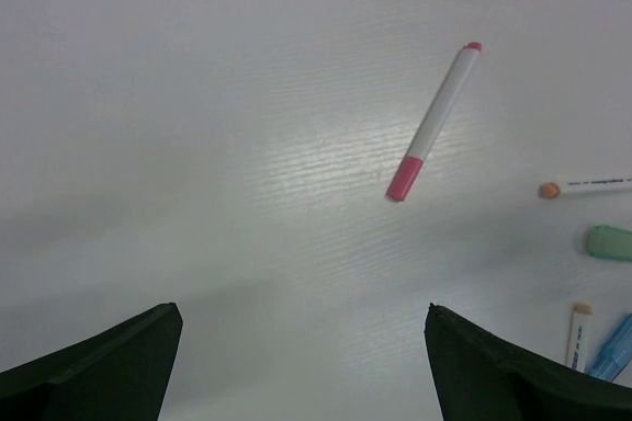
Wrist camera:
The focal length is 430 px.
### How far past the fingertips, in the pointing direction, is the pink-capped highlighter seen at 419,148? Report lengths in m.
0.171 metres.

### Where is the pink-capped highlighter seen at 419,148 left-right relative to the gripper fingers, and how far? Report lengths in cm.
Right 7.9 centimetres.

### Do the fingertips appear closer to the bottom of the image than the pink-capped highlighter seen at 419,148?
Yes.

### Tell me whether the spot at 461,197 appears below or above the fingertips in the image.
Above.

